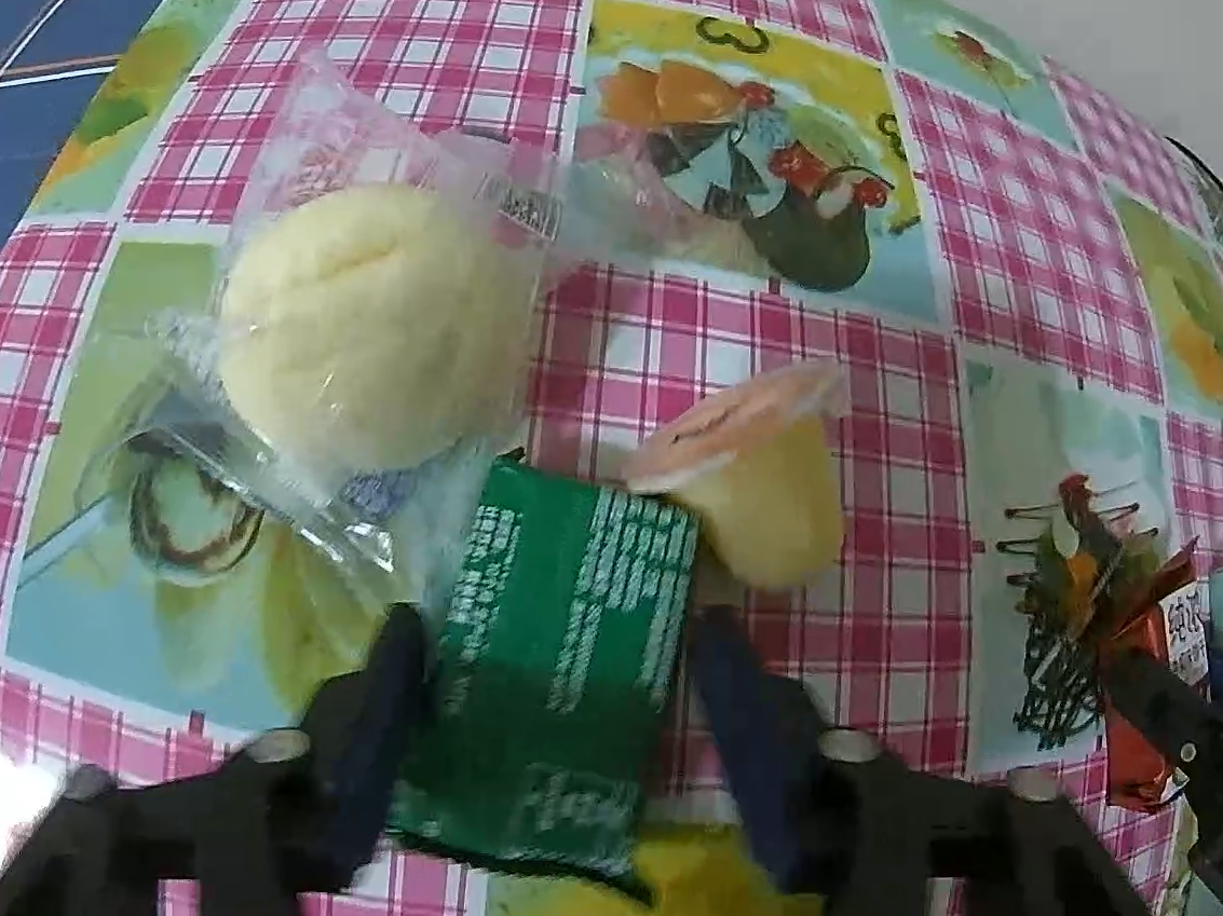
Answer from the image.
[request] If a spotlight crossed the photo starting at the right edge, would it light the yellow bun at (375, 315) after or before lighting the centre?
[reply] after
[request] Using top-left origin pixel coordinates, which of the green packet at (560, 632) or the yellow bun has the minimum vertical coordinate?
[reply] the yellow bun
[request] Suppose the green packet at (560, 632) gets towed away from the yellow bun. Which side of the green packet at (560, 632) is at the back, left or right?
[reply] left
